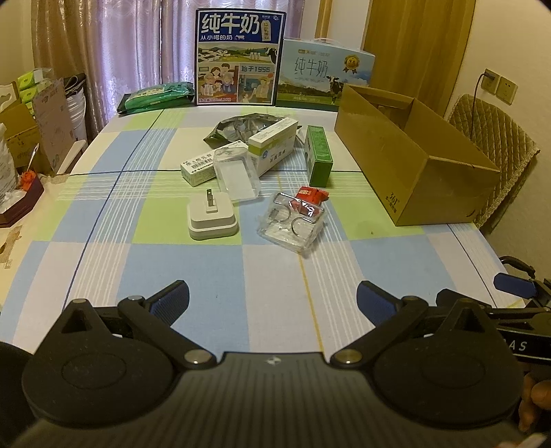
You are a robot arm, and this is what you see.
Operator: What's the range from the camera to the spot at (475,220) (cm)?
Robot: ~71.0 centimeters.
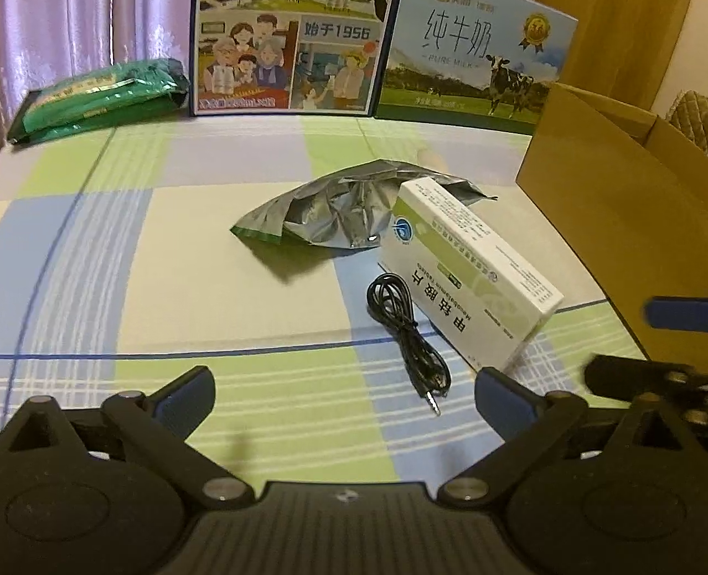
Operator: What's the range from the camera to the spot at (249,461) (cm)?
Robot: ~18.8 centimeters.
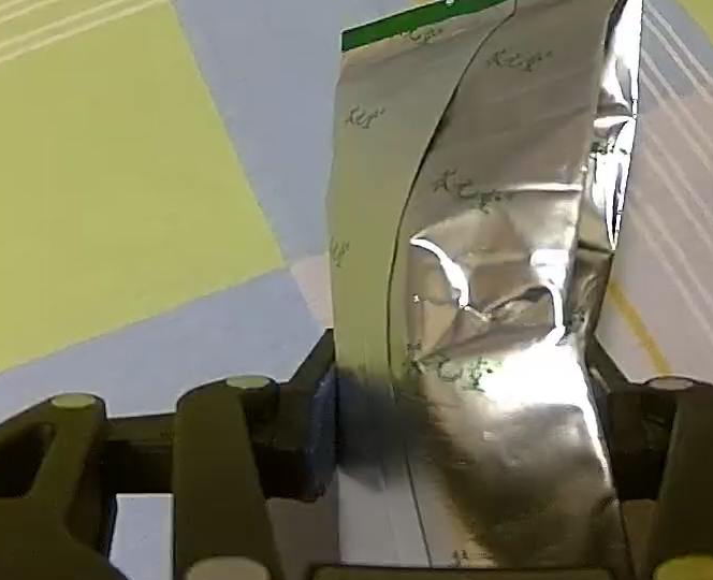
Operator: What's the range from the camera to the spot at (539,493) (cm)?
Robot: ~10.4 centimeters.
